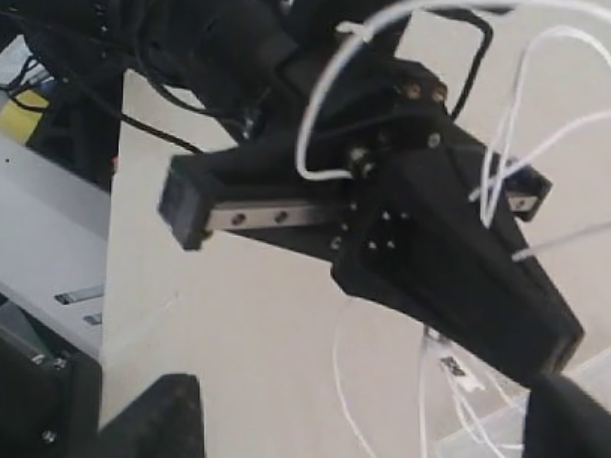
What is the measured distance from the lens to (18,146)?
1.433m

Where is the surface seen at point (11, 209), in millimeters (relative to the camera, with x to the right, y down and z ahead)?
(-552, -37, 1452)

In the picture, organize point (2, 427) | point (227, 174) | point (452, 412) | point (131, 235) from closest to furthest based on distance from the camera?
point (227, 174), point (452, 412), point (2, 427), point (131, 235)

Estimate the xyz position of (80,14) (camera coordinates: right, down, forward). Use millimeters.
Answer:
(-94, -90, 320)

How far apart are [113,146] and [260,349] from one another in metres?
0.945

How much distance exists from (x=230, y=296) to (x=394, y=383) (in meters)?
0.196

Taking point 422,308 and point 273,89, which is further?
point 273,89

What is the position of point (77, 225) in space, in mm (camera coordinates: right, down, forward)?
(-442, -6, 1488)

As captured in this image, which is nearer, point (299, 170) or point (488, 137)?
point (299, 170)

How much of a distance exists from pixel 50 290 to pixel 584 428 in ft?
5.096

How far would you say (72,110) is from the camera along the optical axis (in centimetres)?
132.4

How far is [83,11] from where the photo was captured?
0.319m

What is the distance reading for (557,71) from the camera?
0.578 meters

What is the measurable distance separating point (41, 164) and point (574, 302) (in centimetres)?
122.6

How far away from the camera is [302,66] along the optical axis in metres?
0.261

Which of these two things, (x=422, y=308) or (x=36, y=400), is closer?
(x=422, y=308)

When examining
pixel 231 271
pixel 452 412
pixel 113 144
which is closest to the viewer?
pixel 452 412

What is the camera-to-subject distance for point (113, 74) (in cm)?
119.8

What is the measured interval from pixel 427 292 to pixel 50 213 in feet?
4.400

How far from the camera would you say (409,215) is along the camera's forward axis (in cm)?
22.9

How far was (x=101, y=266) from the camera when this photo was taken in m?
1.535

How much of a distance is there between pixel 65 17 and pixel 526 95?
0.377 m

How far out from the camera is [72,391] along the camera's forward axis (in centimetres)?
58.4
